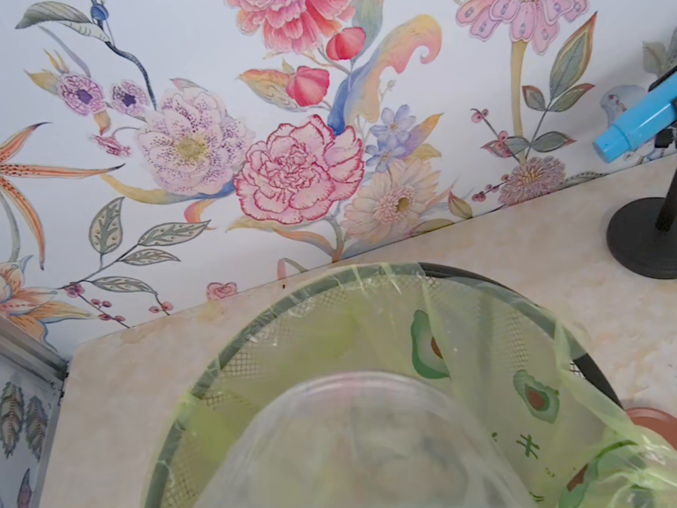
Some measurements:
Prompt: In this photo, does point (198,419) lie less than 0.3 metres from the point the shot was taken from? Yes or no?
Response: yes

Prompt: Is it point (240,43) or the black stand at pixel (663,239) that's farther from the camera?
Response: the black stand at pixel (663,239)

Prompt: What's the camera's distance to point (472,325)?
Response: 0.265 metres

Prompt: From where the camera is, is point (422,301) the more distant one compared to point (22,403)? Yes or no?
Response: no

